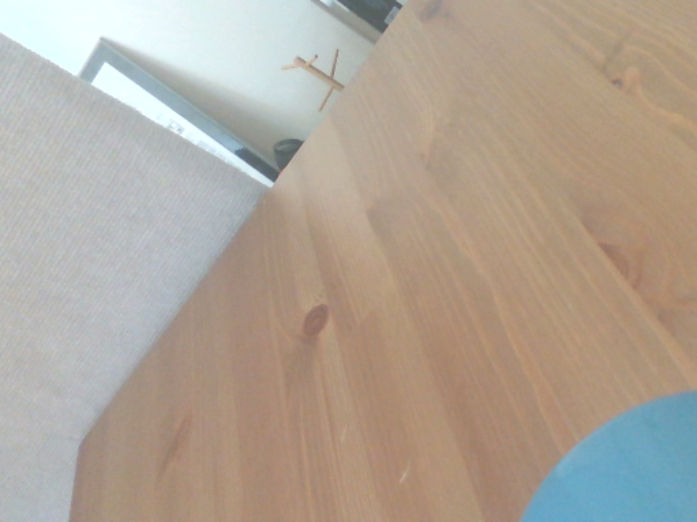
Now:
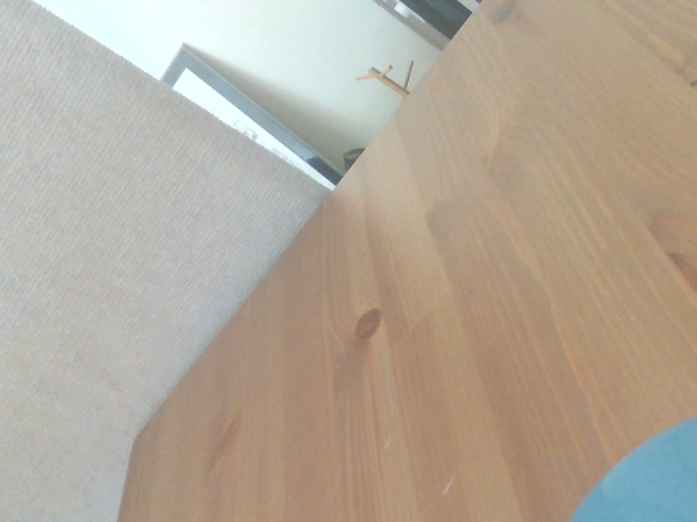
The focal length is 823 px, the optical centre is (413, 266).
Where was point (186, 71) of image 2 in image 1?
[105, 65]
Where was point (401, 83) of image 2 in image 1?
[328, 72]
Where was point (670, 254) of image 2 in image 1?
[601, 244]
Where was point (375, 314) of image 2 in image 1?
[322, 310]
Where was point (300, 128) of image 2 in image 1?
[227, 120]
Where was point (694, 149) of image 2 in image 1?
[619, 144]
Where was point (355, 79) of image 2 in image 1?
[280, 69]
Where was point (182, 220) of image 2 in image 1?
[118, 223]
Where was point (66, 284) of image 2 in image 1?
[1, 293]
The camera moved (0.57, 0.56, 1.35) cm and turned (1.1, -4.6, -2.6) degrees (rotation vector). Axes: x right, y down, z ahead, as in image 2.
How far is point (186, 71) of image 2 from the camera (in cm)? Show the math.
In image 1: (105, 65)
Lens distortion: small
With the camera's turn undone = (105, 65) rotated by (-1.1, 4.6, 2.6) degrees = (188, 75)
Disparity in y = 75 − 71 = 4 px, too small to triangulate
Estimated depth ≈ 197.9 cm
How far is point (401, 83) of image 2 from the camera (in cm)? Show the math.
In image 1: (328, 72)
Lens distortion: small
With the camera's turn undone = (328, 72) rotated by (-1.1, 4.6, 2.6) degrees = (403, 87)
Disparity in y = 87 − 83 = 4 px, too small to triangulate
Estimated depth ≈ 202.1 cm
